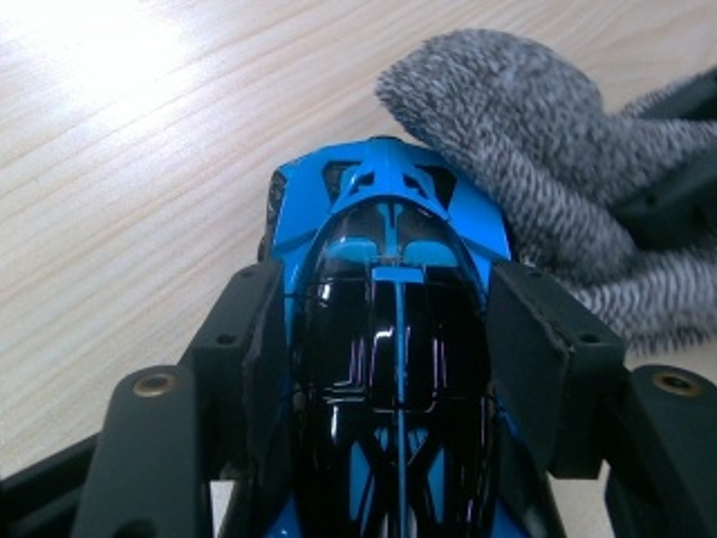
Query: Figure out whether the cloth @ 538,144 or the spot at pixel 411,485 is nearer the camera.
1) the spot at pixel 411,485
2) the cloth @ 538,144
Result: 1
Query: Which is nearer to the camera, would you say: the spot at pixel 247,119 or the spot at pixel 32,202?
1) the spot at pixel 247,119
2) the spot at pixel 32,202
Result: 2
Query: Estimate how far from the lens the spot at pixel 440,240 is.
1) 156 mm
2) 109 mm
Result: 2
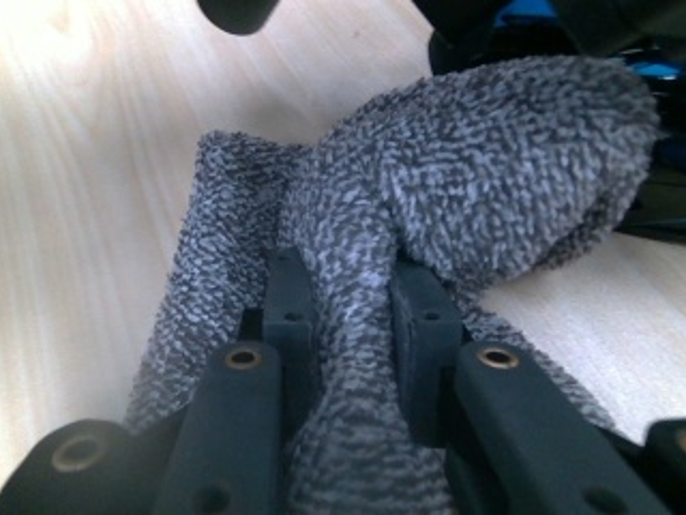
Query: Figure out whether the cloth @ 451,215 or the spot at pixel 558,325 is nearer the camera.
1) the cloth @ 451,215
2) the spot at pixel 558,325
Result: 1
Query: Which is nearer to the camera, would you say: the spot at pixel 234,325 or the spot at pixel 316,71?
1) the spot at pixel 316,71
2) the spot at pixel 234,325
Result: 2
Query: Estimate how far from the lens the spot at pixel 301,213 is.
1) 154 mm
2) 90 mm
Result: 2
